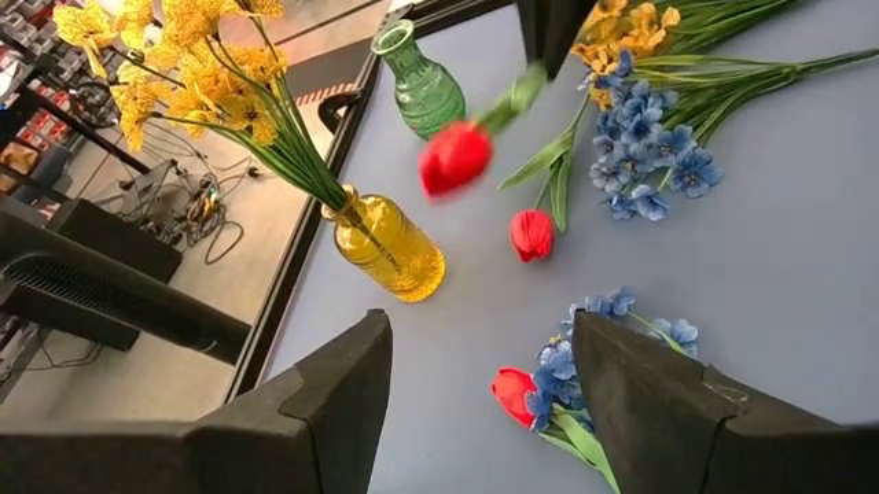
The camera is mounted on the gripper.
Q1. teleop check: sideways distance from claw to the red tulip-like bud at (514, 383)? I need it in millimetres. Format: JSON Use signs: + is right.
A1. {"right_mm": 38}

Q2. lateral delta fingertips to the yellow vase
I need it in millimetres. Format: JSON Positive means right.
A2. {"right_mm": -61}

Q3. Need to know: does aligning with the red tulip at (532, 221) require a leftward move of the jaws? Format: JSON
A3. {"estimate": false}

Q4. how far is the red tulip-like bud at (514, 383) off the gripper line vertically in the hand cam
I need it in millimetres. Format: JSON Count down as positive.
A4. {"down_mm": 136}

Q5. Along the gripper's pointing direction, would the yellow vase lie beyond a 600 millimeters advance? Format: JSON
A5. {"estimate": false}

